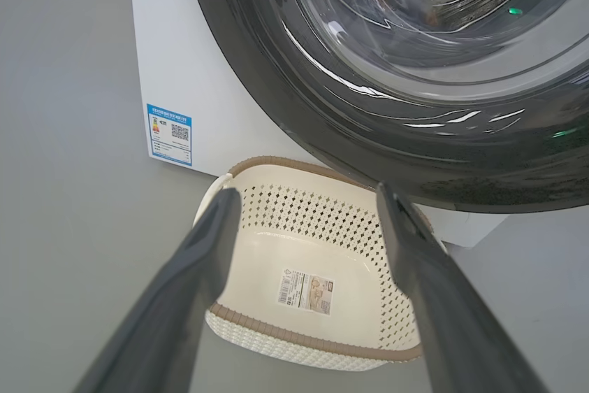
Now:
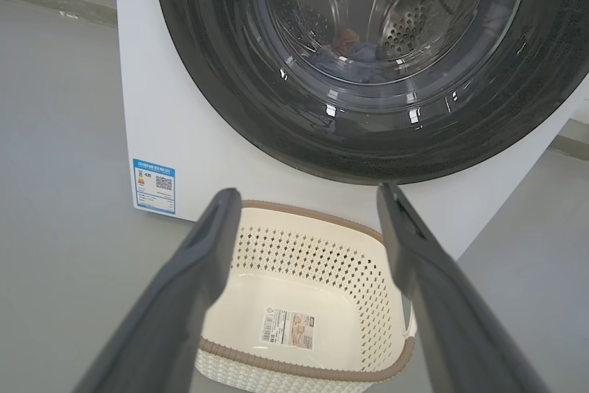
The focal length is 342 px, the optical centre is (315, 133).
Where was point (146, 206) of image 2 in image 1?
[161, 156]
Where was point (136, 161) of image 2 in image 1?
[150, 107]
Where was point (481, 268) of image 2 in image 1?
[509, 242]
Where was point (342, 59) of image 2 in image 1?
[380, 1]
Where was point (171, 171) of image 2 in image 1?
[187, 120]
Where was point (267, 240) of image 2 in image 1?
[288, 199]
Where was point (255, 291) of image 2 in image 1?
[272, 251]
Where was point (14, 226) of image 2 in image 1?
[25, 168]
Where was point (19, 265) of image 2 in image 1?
[30, 209]
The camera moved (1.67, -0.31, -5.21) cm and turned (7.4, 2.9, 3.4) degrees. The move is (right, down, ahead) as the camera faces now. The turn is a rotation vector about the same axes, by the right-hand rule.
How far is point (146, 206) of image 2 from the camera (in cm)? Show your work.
Same point in image 1: (161, 156)
Lens distortion: small
Without the rotation = (161, 156) rotated by (-7.4, -2.9, -3.4) degrees = (139, 212)
Shift in x = 139 - 146 = -7 px, too small to triangulate
Estimated depth ≈ 56.7 cm
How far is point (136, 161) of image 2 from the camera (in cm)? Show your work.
Same point in image 1: (150, 107)
Lens distortion: small
Without the rotation = (150, 107) rotated by (-7.4, -2.9, -3.4) degrees = (128, 162)
Shift in x = 128 - 136 = -8 px, too small to triangulate
Estimated depth ≈ 50.9 cm
